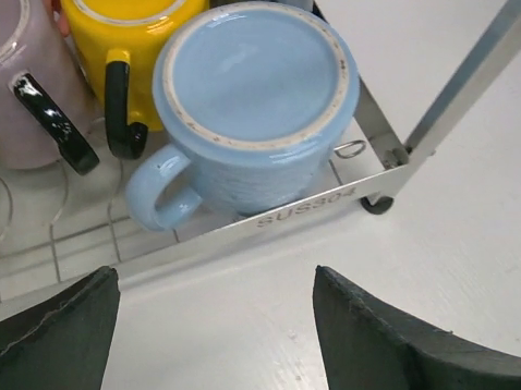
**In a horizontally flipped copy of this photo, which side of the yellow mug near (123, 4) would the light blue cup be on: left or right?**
Left.

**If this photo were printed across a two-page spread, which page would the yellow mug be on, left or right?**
Left.

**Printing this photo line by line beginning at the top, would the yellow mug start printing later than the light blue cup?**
No.

